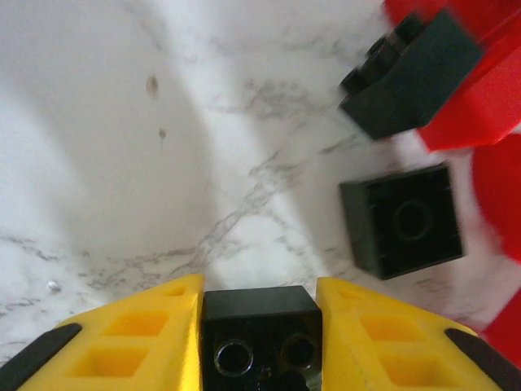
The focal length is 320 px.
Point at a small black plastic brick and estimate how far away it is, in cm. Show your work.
Location: (400, 216)
Edges: (393, 174), (411, 272)
Span in the image = √((411 − 393)² + (272 − 174)²) = 100 px
Actual span ≈ 3.2 cm
Depth = focal length × actual span ÷ span in the image = 320 × 3.2 ÷ 100 = 10.2 cm
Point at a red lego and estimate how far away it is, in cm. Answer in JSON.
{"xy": [482, 113], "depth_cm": 9.5}
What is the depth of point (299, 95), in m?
0.117
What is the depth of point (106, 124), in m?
0.105
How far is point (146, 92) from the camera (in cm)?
10.7
